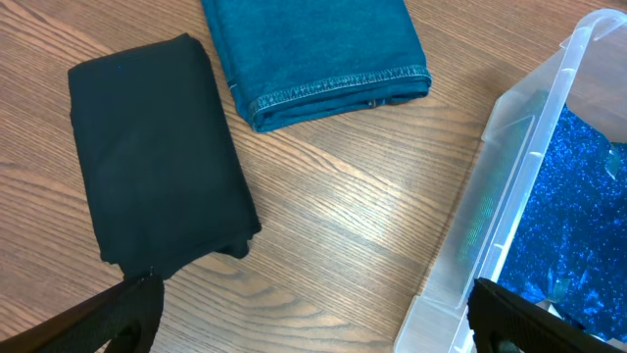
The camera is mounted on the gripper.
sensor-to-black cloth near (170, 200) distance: 306 millimetres
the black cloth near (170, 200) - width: 148 millimetres
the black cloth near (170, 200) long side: 225 millimetres
